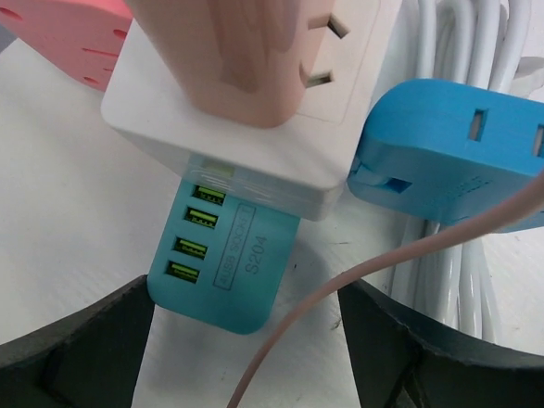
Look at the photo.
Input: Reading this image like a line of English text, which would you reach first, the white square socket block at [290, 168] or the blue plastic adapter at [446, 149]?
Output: The white square socket block.
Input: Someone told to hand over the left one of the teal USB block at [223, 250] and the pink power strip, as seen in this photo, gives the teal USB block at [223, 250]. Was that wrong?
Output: Yes.
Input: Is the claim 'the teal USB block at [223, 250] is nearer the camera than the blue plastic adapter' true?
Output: No.
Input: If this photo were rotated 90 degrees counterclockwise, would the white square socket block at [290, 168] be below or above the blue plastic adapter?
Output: Below.
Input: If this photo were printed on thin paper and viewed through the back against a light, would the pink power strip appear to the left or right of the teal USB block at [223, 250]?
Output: Right.
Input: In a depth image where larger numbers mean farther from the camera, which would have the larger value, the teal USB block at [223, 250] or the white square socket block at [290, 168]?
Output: The teal USB block.
